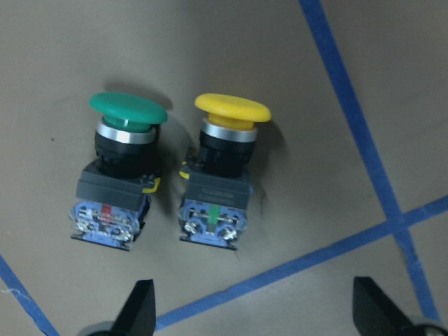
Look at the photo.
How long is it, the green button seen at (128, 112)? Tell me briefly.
4.2 cm end to end.

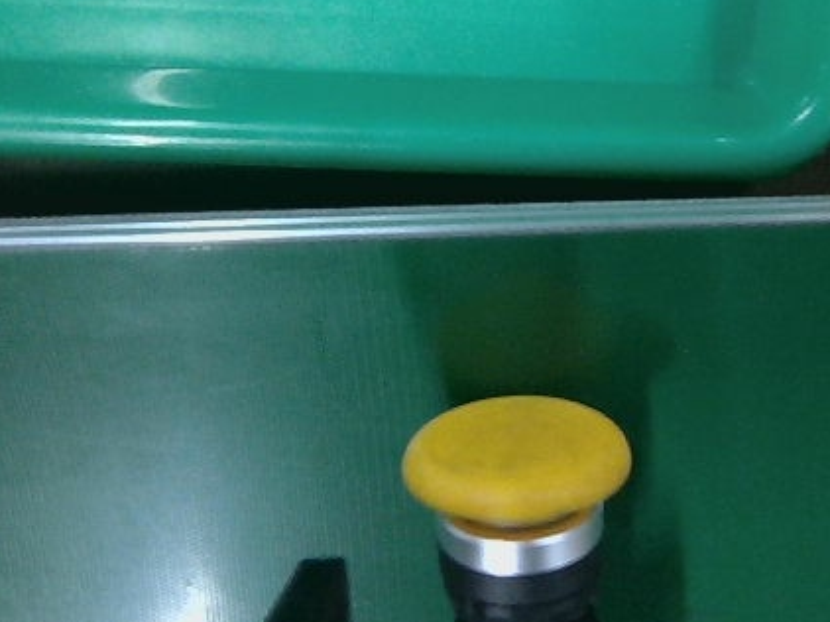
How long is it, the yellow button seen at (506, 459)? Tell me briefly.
3.8 cm end to end.

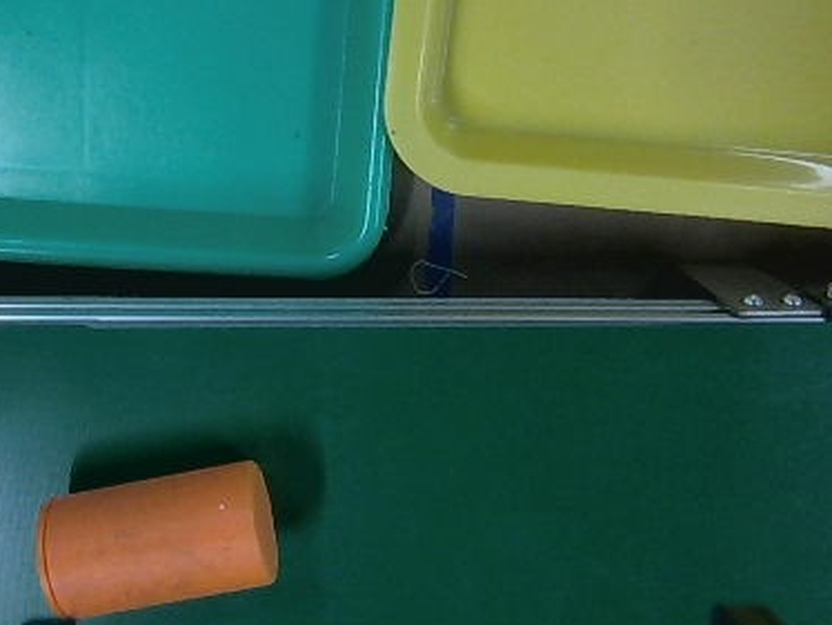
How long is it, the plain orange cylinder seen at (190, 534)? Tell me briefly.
8.5 cm end to end.

